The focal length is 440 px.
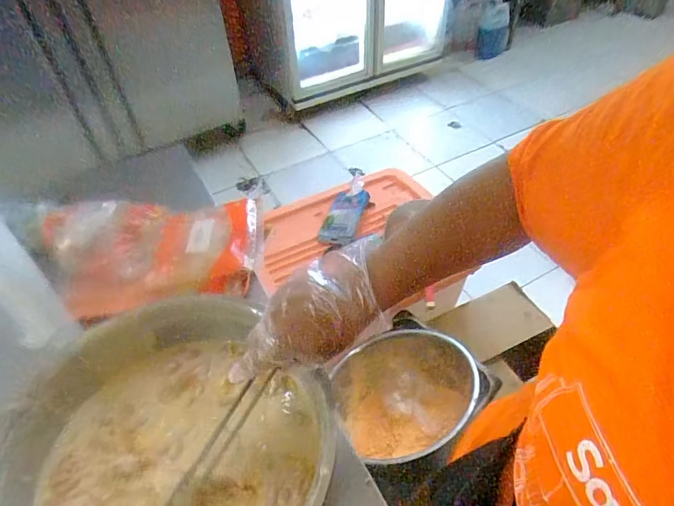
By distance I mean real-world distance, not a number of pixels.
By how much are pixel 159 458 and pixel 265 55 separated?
70.06 inches

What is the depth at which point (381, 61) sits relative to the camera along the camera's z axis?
2407mm

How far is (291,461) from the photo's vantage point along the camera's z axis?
0.497 m

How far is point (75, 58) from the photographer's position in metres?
1.555

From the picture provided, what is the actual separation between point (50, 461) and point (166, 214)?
16.65 inches

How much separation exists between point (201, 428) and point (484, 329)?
0.917m

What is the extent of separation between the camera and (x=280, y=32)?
1.884 metres

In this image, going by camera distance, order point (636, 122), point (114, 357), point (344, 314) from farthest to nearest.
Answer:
point (114, 357)
point (344, 314)
point (636, 122)

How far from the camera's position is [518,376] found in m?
1.235

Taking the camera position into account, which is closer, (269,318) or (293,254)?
(269,318)

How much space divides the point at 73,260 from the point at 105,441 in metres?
0.336

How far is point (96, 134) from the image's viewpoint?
1.897 meters

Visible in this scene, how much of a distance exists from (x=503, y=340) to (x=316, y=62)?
164.7 centimetres

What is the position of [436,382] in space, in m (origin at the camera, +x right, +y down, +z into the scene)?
(0.249, 0.321, 1.090)

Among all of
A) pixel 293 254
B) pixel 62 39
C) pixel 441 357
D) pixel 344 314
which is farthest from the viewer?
pixel 62 39

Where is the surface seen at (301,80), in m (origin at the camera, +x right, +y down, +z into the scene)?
(-0.175, -0.856, 2.225)

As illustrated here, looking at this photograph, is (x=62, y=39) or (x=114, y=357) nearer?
(x=114, y=357)

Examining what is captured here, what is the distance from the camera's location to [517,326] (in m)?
1.239

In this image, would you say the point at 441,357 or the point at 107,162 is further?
the point at 107,162

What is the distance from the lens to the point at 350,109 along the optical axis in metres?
2.365

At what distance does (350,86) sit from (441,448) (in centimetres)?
198.1

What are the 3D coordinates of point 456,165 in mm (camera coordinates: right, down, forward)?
(551, -404, 2033)

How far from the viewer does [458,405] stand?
102.3cm
